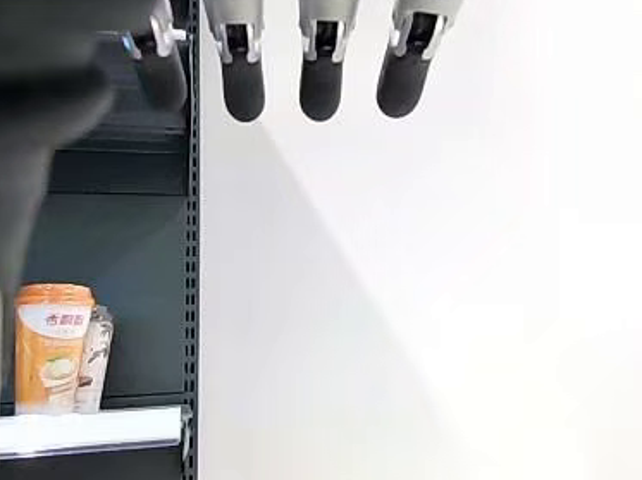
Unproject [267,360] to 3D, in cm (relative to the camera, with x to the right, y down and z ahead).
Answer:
(-7.0, 15.4, 70.8)

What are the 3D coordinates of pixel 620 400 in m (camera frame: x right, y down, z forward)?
(0.435, 0.232, 0.857)

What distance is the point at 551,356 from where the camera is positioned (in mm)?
828

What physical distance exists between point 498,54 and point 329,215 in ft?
1.181

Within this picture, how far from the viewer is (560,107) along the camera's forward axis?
85.0 centimetres

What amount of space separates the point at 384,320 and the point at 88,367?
0.384 metres

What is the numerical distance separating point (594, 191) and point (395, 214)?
12.84 inches

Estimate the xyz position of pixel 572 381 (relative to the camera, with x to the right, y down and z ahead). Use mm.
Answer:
(358, 201, 836)

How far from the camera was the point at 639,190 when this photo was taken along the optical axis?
885 millimetres

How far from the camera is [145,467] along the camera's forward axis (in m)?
0.672

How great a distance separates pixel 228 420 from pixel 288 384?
0.286 ft

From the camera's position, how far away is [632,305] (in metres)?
0.873

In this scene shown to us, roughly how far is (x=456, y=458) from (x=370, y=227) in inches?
13.04

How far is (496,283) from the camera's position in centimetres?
80.9

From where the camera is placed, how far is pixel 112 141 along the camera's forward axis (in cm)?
68.3

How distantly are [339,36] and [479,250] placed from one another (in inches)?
26.68

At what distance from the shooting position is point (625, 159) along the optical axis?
0.880m

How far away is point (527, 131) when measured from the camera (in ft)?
2.733
